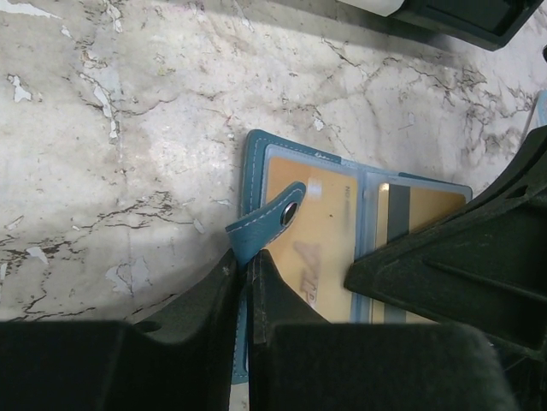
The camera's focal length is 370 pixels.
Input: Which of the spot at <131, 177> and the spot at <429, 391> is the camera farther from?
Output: the spot at <131, 177>
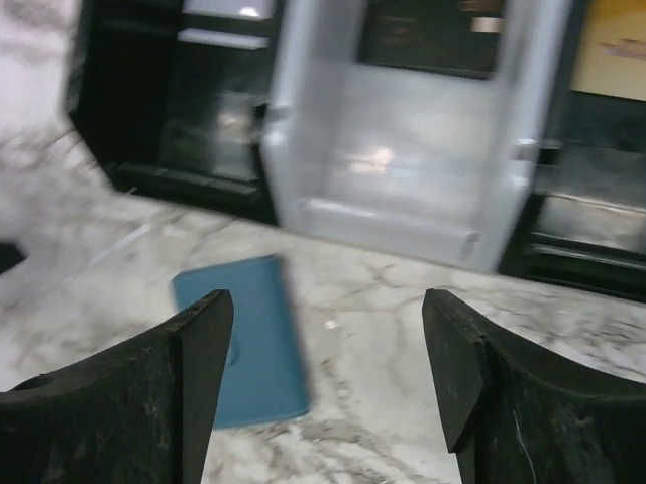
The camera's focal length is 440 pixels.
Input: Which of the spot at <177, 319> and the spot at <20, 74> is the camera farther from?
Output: the spot at <20, 74>
